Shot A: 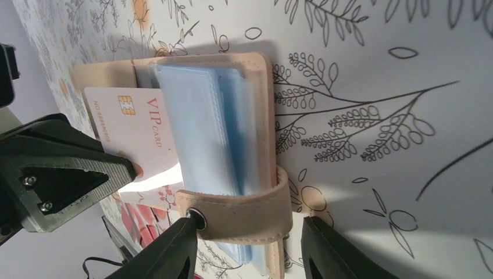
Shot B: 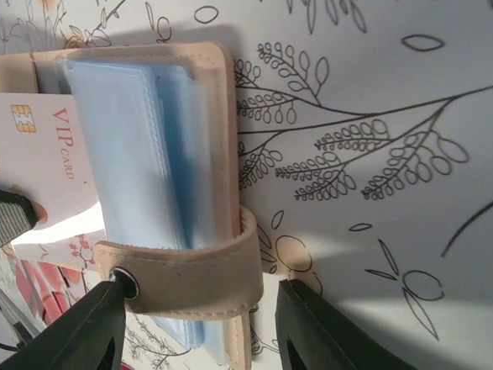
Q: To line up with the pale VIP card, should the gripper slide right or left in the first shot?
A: Left
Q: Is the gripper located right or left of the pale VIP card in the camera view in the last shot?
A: Right
